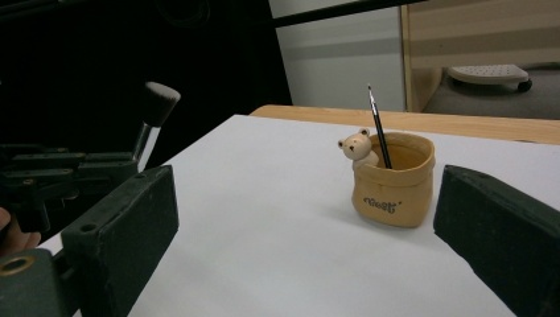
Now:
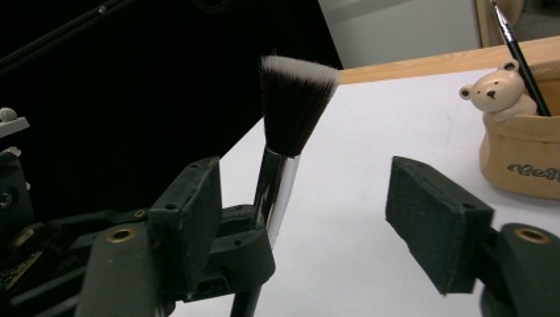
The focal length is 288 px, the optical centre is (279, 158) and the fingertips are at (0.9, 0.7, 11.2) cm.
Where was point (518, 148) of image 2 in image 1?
[367, 187]
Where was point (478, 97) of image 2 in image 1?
[346, 148]
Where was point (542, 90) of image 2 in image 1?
[389, 150]
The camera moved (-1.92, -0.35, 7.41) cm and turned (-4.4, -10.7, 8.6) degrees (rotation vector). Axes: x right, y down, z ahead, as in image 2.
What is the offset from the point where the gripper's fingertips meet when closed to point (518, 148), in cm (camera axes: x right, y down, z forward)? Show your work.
In image 1: (367, 187)
Lens distortion: small
With the camera's turn undone = (367, 187) rotated by (4.4, 10.7, -8.6) degrees = (432, 147)
Parallax in x = 432 - 518 = -86 px
Pixels from centre = 432 - 279 = 153 px
Depth = (focal length * move right - pixels from centre * move ahead) / parallax = (288 * (-1.92) - 153 * 7.41) / (-86) = (-552.96 - 1133.73) / (-86) = -1686.69 / (-86) = 19.6 cm
Right of the camera ≈ 16.5 cm
Down from the camera ≈ -0.7 cm
Offset = (right, down, depth) - fingertips = (16.5, -0.7, 19.6) - (0.9, 0.7, 11.2) = (15.6, -1.4, 8.4) cm
If I closed now, would that point be between the fingertips? no
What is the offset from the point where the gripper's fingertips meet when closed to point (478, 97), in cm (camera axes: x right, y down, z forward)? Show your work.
In image 1: (346, 148)
Lens distortion: small
With the camera's turn undone = (346, 148) rotated by (4.4, 10.7, -8.6) degrees = (402, 110)
Parallax in x = 402 - 478 = -76 px
Pixels from centre = 402 - 279 = 123 px
Depth = (focal length * move right - pixels from centre * move ahead) / parallax = (288 * (-1.92) - 123 * 7.41) / (-76) = (-552.96 - 911.43) / (-76) = -1464.39 / (-76) = 19.3 cm
Right of the camera = (x - centre x) * depth / focal length = (478 - 279) * 19.3 / 288 = 13.3 cm
Down from the camera = (y - centre y) * depth / focal length = (97 - 158) * 19.3 / 288 = -4.1 cm
Offset = (right, down, depth) - fingertips = (13.3, -4.1, 19.3) - (0.9, 0.7, 11.2) = (12.4, -4.8, 8.1) cm
If I closed now, would that point be between the fingertips? no
